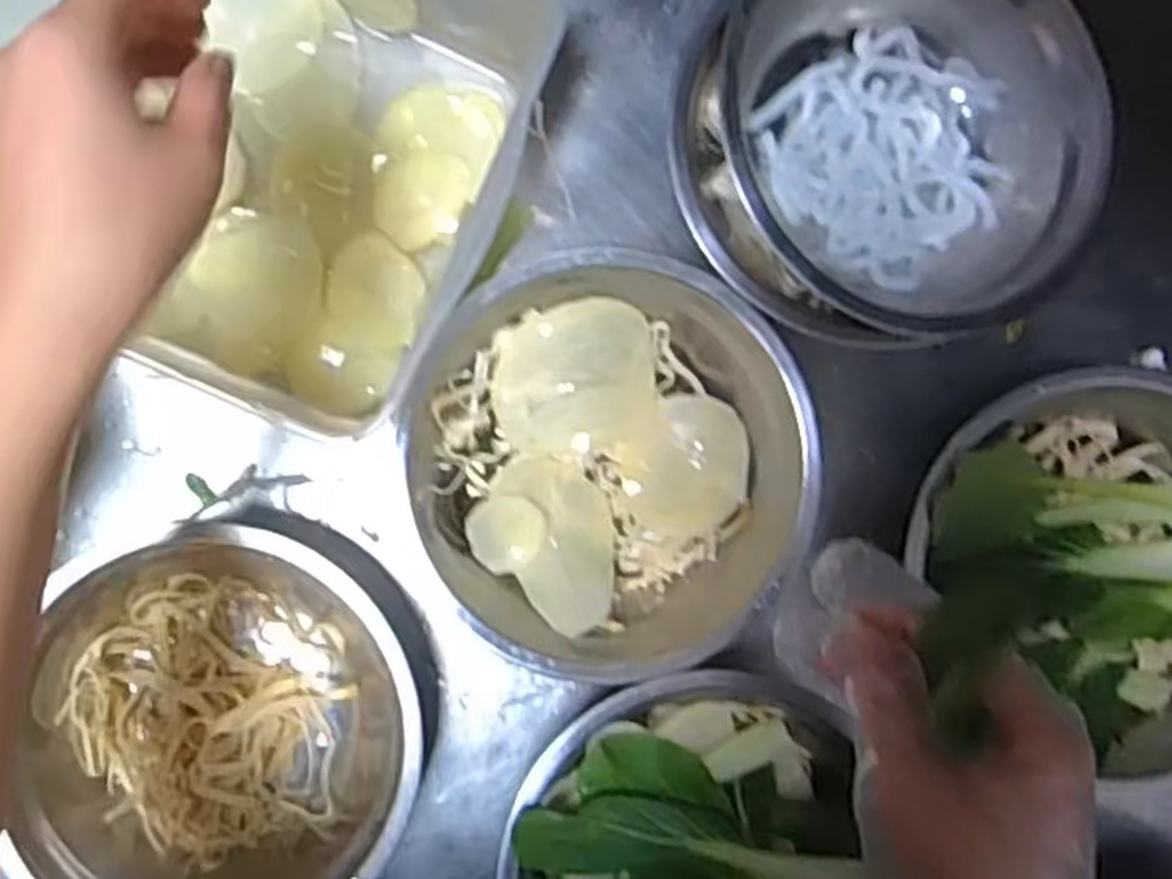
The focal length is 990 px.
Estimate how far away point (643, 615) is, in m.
0.452
